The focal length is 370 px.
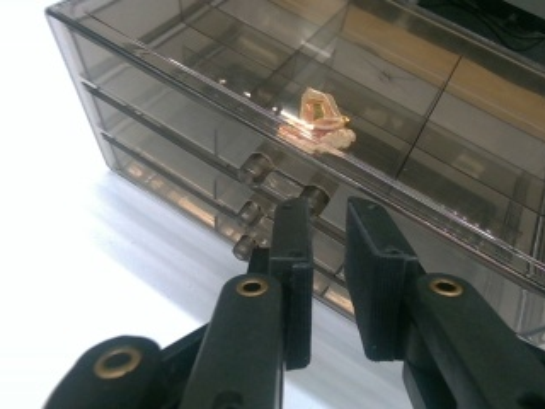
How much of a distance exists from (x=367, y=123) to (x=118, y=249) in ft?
0.551

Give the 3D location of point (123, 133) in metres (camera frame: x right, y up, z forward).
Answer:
(-0.076, 0.036, 0.191)

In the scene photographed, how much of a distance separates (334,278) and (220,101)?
97 millimetres

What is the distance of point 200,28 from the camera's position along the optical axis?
8.65 inches

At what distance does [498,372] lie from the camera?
0.162 feet

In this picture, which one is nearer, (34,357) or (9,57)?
(34,357)

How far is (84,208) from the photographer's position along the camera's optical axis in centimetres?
21.8

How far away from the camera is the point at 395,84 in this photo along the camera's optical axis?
0.760 ft

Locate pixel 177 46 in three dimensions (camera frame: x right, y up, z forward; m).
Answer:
(-0.053, 0.089, 0.210)

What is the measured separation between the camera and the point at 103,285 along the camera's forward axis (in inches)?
7.74

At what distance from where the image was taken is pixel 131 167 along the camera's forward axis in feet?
0.706

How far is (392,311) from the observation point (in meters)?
0.076

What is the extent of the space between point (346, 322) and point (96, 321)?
12.9 centimetres

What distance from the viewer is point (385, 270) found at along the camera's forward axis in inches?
2.90

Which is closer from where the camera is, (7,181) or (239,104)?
(239,104)

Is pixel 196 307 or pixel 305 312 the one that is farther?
pixel 196 307

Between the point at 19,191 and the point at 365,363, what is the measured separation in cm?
21.6
